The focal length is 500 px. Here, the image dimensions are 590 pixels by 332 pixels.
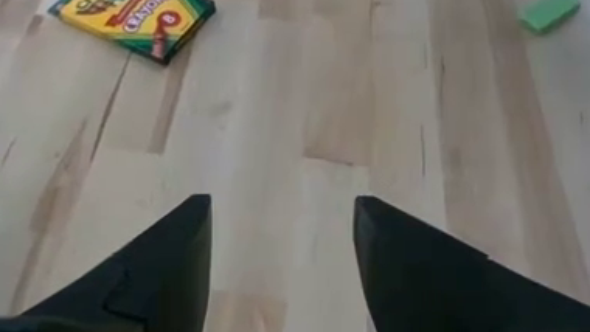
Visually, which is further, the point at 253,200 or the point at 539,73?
the point at 539,73

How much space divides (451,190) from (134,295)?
0.938ft

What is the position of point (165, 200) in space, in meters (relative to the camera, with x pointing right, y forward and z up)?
(-0.079, 0.300, -0.021)

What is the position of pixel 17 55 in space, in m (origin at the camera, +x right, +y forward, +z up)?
(-0.205, 0.345, 0.081)

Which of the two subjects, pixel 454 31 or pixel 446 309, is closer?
pixel 446 309

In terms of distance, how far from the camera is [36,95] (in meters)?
0.328

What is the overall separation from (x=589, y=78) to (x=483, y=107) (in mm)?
89

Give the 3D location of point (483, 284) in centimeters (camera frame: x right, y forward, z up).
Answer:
(2.5, 7.1, -1.6)

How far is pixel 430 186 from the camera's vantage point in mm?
324

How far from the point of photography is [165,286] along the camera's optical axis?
2.65 inches

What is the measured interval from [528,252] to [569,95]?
0.432ft

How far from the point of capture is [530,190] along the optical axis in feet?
1.083

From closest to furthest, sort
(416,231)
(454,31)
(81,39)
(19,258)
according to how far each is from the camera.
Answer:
(416,231) → (19,258) → (81,39) → (454,31)

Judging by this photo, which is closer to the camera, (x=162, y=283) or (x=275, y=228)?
(x=162, y=283)

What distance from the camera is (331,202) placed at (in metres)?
0.312

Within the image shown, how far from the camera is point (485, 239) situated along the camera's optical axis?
310mm

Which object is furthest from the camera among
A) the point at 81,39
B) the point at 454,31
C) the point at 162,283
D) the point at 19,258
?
the point at 454,31

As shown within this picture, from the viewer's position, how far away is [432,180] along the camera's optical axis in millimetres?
327

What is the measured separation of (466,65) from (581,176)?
10.4cm

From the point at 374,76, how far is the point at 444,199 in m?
0.101

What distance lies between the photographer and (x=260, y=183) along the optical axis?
31.3 cm

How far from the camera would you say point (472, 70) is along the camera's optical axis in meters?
0.377

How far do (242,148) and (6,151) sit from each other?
0.501ft
